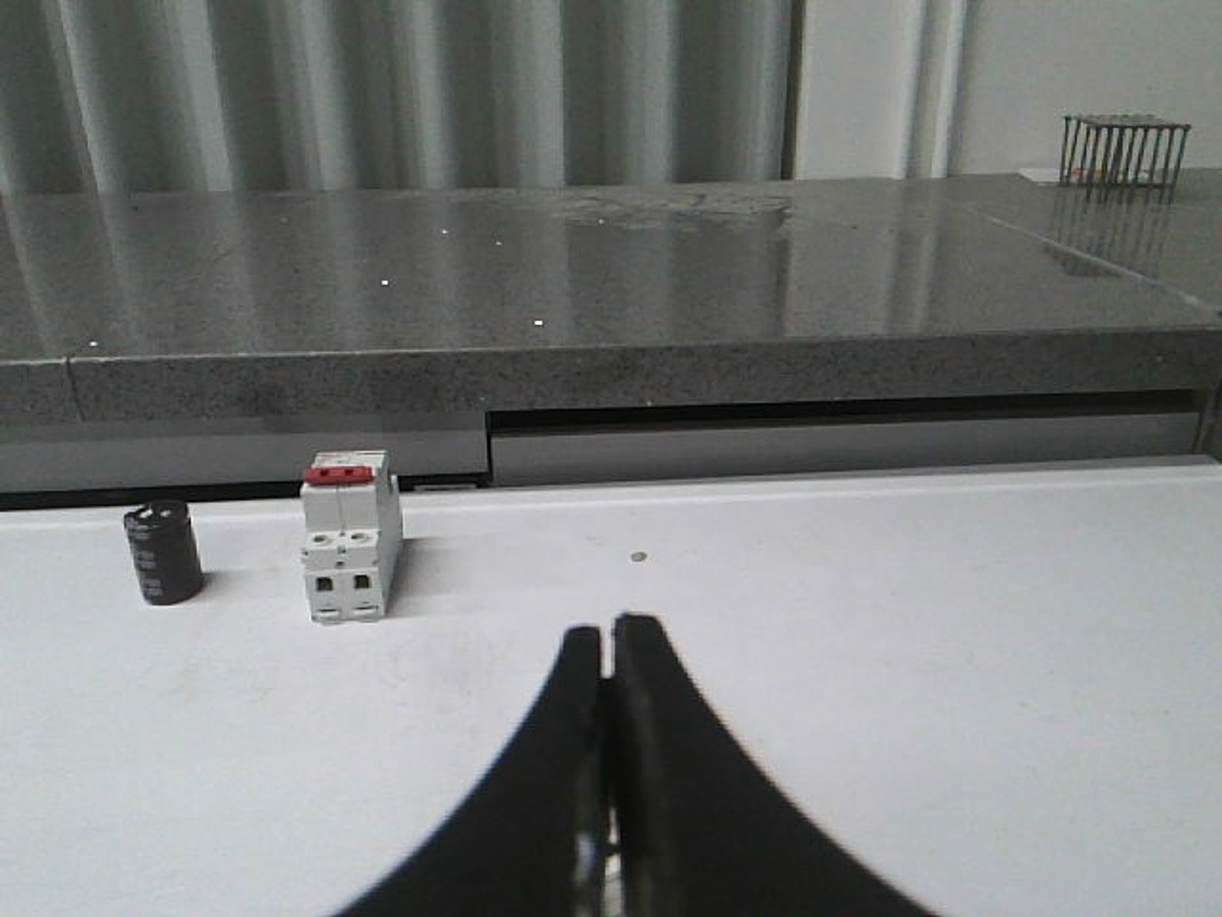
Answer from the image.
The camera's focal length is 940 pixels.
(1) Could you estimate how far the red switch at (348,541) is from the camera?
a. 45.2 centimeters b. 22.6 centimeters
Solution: a. 45.2 centimeters
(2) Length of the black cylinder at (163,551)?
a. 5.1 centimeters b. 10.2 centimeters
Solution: a. 5.1 centimeters
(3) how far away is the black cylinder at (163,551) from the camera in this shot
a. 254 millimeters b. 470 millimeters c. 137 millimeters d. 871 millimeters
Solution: b. 470 millimeters
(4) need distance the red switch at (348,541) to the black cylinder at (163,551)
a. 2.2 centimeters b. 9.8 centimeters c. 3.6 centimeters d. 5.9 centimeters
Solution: b. 9.8 centimeters
